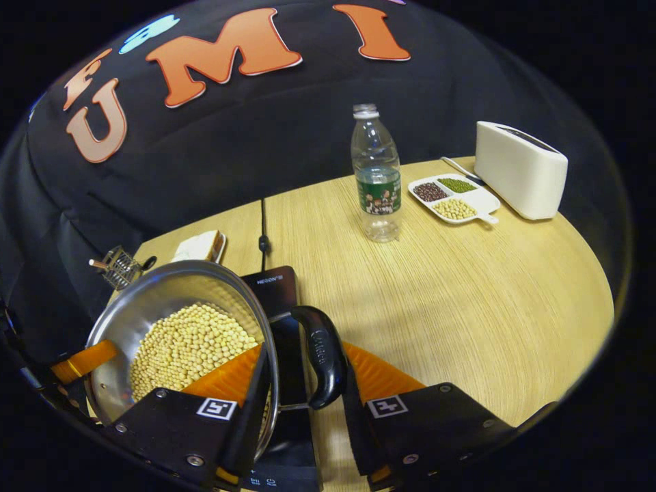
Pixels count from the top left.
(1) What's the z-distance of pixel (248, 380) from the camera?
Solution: 0.083 meters
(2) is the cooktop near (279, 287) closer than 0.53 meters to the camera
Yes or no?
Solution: Yes
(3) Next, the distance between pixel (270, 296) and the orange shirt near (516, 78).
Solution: Orange shirt not found
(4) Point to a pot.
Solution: (154, 300)
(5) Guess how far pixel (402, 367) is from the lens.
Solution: 0.176 meters
